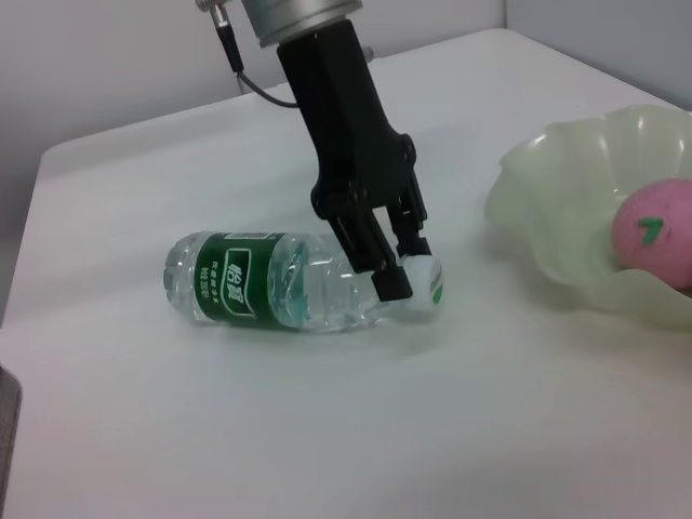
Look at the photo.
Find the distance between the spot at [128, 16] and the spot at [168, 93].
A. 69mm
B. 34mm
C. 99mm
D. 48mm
C

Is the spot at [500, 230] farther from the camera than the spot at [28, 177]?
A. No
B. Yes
A

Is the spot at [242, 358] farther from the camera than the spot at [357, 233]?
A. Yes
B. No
A

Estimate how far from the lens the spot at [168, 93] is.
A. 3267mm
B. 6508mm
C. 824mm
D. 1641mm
C

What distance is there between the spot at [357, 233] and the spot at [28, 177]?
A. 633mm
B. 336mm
A

